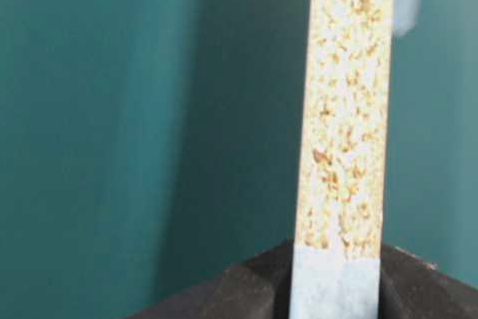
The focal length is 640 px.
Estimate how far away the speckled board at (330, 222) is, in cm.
11.9
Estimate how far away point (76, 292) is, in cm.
19.2
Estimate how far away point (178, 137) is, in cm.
18.9
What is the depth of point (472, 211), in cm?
17.3
